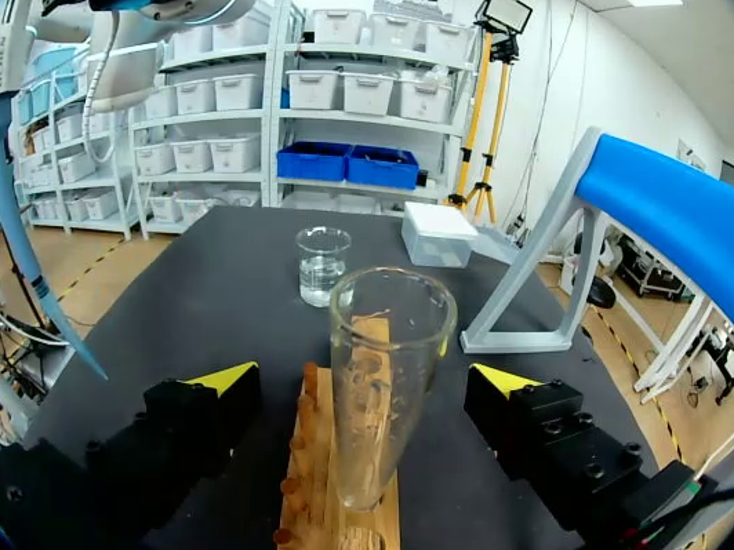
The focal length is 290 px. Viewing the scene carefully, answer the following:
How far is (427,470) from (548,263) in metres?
2.678

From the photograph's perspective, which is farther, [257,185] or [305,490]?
[257,185]

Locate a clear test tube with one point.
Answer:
(382, 383)

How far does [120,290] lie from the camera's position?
1368 millimetres

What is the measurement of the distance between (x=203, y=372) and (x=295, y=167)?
1.559m

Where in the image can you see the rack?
[331,523]

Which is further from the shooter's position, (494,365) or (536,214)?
(536,214)

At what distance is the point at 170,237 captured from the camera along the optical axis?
1965 millimetres

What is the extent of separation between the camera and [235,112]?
1452 millimetres

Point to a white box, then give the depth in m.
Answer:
(440, 233), 0.445 m

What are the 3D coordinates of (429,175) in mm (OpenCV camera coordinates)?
(486, -765, 2124)

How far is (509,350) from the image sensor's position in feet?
1.029

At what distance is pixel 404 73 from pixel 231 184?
4.784 feet

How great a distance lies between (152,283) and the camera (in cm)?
35.0

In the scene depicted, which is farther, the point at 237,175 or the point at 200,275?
the point at 237,175

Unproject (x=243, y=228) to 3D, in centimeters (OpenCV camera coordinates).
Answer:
(-24.3, -9.1, 53.3)

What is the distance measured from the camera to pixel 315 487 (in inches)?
6.51

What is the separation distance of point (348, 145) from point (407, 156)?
0.453 metres

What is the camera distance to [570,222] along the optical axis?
7.456ft

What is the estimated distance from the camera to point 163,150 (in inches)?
61.27
